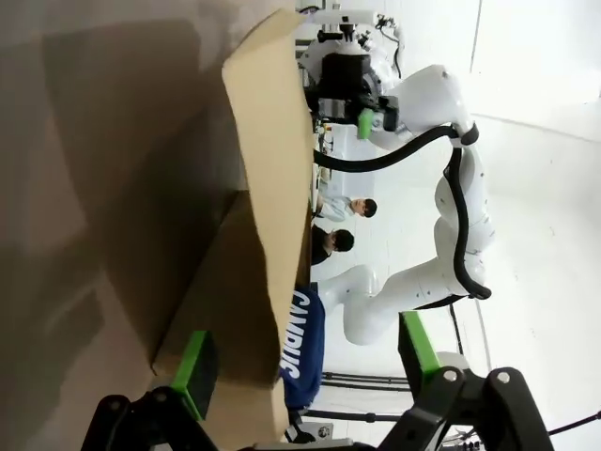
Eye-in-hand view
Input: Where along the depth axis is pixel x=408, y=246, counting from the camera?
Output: I'd estimate 11.6 feet.
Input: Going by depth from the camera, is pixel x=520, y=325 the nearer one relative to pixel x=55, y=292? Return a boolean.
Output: false
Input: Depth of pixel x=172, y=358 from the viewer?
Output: That's 0.7 feet.
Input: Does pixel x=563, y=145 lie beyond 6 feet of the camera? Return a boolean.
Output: true
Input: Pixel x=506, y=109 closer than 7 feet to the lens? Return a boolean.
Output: false
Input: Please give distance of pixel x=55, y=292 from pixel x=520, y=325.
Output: Around 11.8 feet.
